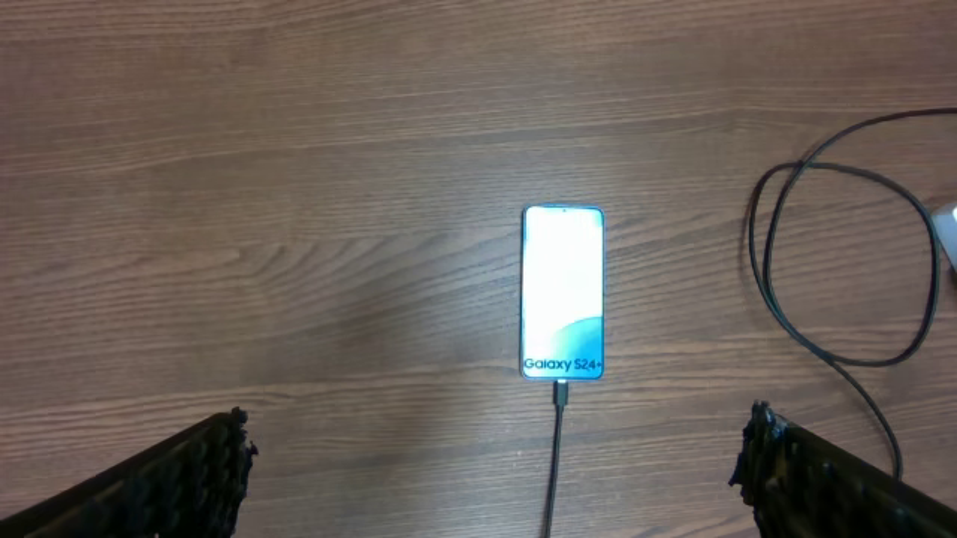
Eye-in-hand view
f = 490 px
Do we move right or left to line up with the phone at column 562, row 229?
I'd say right.
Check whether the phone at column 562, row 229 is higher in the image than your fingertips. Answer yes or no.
Yes.
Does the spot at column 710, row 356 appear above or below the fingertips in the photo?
The spot at column 710, row 356 appears above the fingertips in the photo.
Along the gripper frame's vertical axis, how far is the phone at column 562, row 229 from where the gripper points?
Go 9.2 cm down.
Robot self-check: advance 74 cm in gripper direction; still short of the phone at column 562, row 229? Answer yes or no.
no
